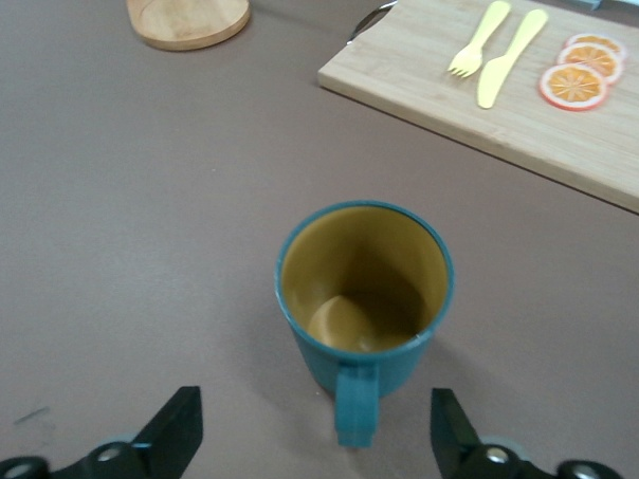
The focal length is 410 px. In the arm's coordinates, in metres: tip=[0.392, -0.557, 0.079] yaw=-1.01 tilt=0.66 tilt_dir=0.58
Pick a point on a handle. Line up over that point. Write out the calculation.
Handle: at (355, 422)
Where the gripper would land: (327, 446)
Offset right in the image ≈ 0.017 m
Offset up in the image ≈ -0.001 m
Image right, in the arm's axes = (cos(yaw), sin(yaw)) = (cos(-1.01), sin(-1.01)) = (0.532, -0.847)
Image up, in the arm's axes = (-sin(yaw), cos(yaw)) = (0.847, 0.532)
Move = offset right × image right + offset up × image up = 0.017 × (0.532, -0.847) + (-0.001) × (0.847, 0.532) = (0.008, -0.015) m
New position = tip + move = (0.392, -0.557) + (0.008, -0.015) = (0.400, -0.572) m
Length of the move = √(0.008² + (-0.015)²) = 0.017 m
Lined up before moving (within 0.02 m)? 0.017 < 0.02, so yes
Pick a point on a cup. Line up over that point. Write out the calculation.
Cup: at (365, 270)
Where the gripper would land: (327, 446)
Offset right in the image ≈ 0.025 m
Offset up in the image ≈ 0.099 m
Image right, in the arm's axes = (cos(yaw), sin(yaw)) = (cos(-1.01), sin(-1.01)) = (0.532, -0.847)
Image up, in the arm's axes = (-sin(yaw), cos(yaw)) = (0.847, 0.532)
Move = offset right × image right + offset up × image up = 0.025 × (0.532, -0.847) + 0.099 × (0.847, 0.532) = (0.097, 0.031) m
New position = tip + move = (0.392, -0.557) + (0.097, 0.031) = (0.489, -0.526) m
Length of the move = √(0.097² + 0.031²) = 0.102 m
Lined up before moving (within 0.02 m)? 0.102 ≥ 0.02, so no
